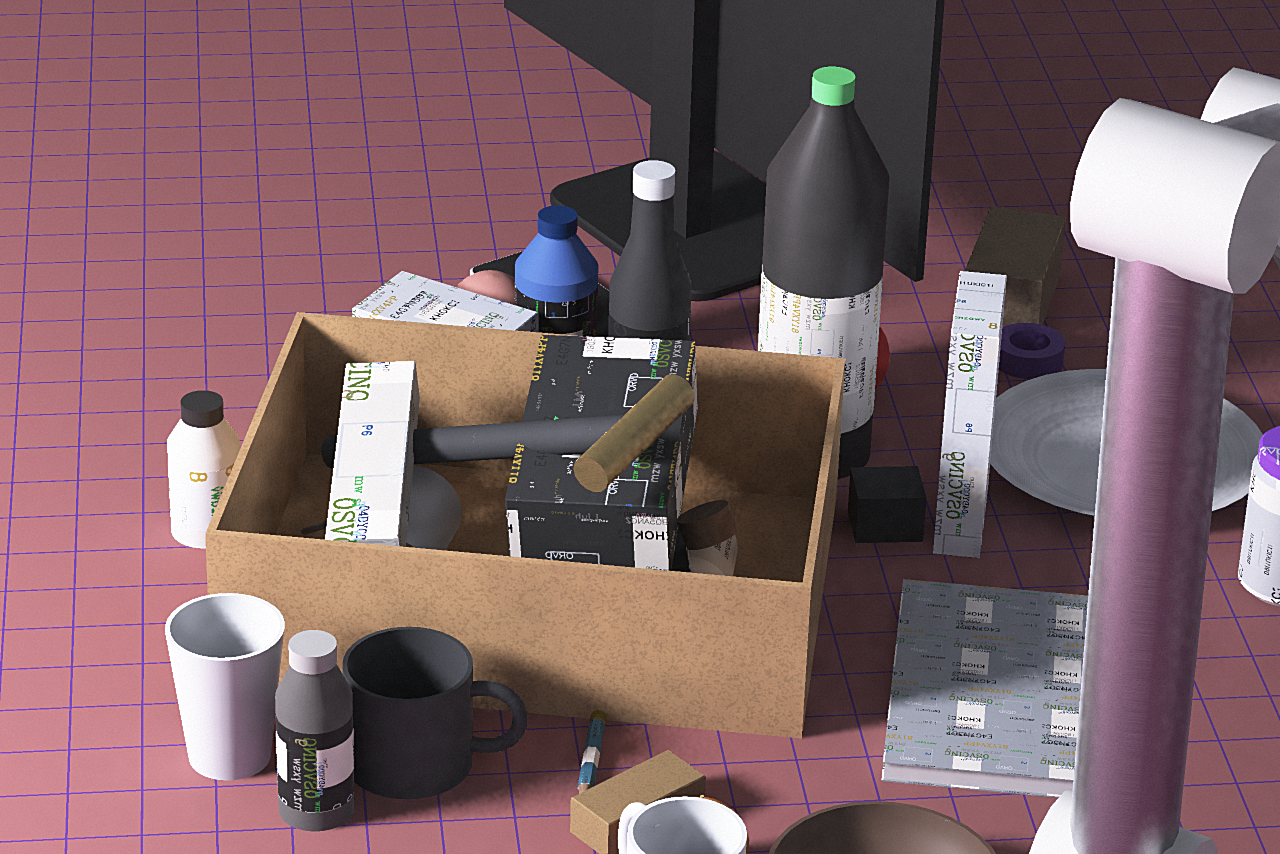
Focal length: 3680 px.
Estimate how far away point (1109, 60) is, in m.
3.354
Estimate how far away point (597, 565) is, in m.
2.402
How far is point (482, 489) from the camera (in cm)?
269.6
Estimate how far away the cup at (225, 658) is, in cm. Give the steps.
Physical span ≈ 12.1 cm
Edge pixels: (225, 593), (225, 779)
Span in pixels = 779 - 593 = 186 px
Distance = focal length × physical span / span in pixels = 3680 × 12.1 / 186 = 239.4 cm
